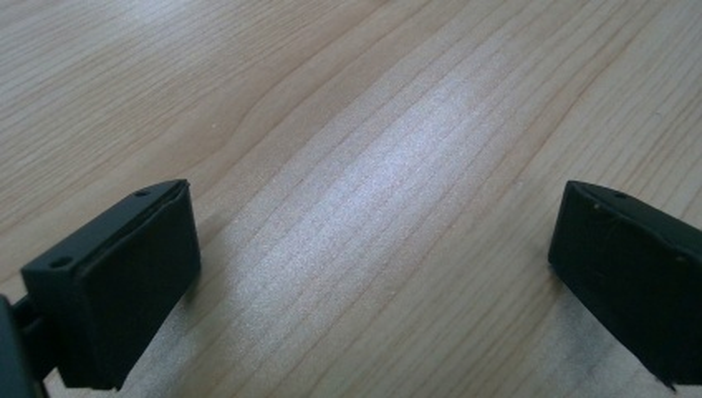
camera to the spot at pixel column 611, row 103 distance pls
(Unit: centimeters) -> 11.8 cm
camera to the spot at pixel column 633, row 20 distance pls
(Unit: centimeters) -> 13.2 cm
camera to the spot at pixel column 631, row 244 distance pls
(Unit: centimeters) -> 6.5 cm
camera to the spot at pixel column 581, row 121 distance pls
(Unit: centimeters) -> 11.5 cm
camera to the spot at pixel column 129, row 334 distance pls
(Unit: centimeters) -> 6.3 cm
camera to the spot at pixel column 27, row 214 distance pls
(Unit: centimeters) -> 10.1 cm
